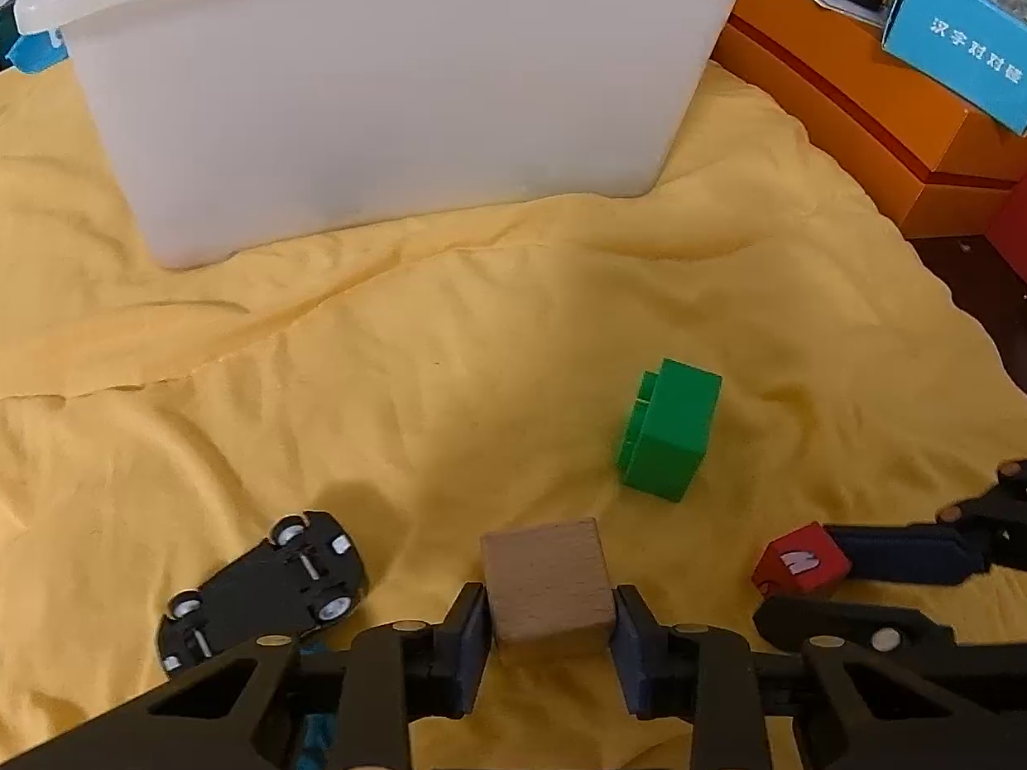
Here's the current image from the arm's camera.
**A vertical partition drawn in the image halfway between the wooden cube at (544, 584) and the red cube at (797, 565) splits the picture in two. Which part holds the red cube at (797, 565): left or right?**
right

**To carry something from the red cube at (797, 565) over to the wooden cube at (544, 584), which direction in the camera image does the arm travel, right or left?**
left

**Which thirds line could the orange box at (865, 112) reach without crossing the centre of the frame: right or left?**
right

